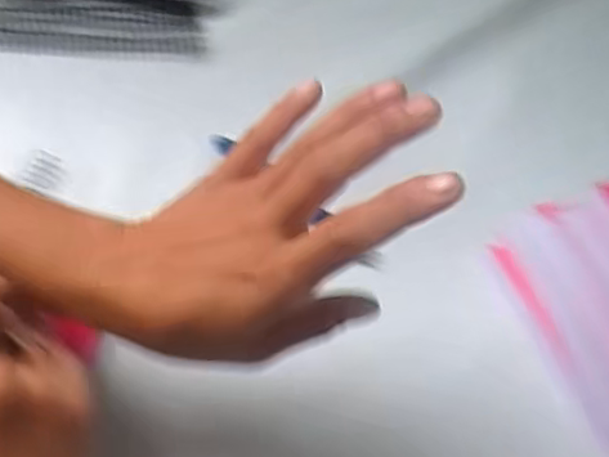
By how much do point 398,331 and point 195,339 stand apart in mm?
187

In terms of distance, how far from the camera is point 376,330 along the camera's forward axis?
485 millimetres

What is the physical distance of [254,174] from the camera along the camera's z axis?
334mm

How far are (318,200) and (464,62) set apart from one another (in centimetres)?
33.0

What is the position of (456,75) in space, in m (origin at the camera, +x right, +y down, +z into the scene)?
(0.108, -0.114, 0.585)

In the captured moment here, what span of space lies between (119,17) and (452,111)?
251 mm

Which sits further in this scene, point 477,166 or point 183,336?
point 477,166

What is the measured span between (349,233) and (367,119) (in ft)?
0.157

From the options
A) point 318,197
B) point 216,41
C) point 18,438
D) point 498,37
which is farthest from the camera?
point 498,37

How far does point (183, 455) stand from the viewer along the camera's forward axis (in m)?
0.385

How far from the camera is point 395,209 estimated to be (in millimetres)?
289

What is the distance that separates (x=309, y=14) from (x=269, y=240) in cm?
33.2

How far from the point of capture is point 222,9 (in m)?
0.570

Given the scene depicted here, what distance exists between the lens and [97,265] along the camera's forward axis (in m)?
0.318

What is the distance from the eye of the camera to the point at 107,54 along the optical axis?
51.6 centimetres

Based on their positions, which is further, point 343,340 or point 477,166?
point 477,166

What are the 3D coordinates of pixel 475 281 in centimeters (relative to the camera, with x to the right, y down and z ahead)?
(10.0, 3.0, 50.0)

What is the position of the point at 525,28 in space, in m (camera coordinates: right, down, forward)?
(0.173, -0.162, 0.644)

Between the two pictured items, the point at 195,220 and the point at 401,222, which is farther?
the point at 195,220

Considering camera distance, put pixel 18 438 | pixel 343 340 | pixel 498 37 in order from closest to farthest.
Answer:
pixel 18 438
pixel 343 340
pixel 498 37

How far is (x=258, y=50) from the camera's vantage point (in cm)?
57.1

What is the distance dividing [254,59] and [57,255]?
0.967ft

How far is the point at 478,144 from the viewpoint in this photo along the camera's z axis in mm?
571
